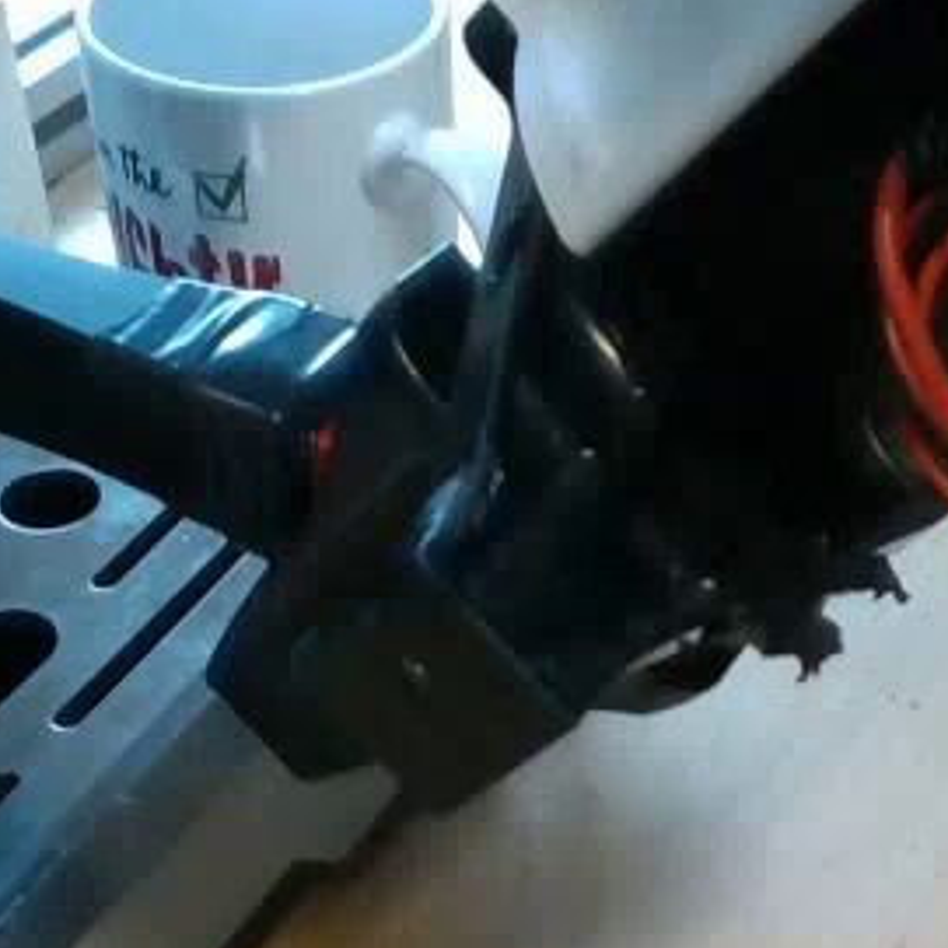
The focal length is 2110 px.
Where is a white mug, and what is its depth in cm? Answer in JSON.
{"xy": [243, 134], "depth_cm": 44.6}
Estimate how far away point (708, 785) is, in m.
0.432
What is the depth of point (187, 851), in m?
0.352
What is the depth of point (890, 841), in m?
0.422
